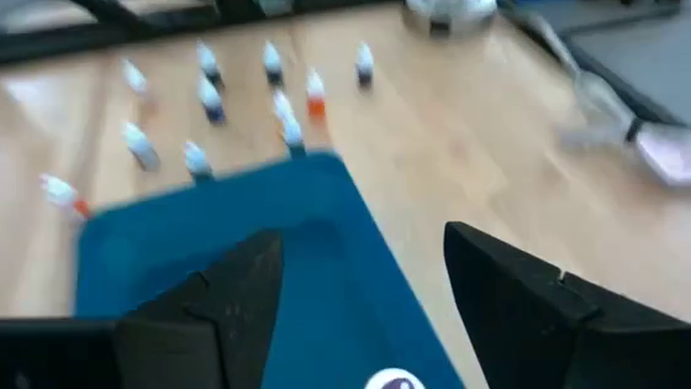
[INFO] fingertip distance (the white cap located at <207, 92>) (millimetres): 346
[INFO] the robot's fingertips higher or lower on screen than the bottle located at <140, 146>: lower
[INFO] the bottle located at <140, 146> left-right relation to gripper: left
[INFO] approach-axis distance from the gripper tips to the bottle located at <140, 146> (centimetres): 26
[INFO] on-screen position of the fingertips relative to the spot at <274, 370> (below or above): above
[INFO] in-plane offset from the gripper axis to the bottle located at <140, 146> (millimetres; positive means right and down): (-184, 56)
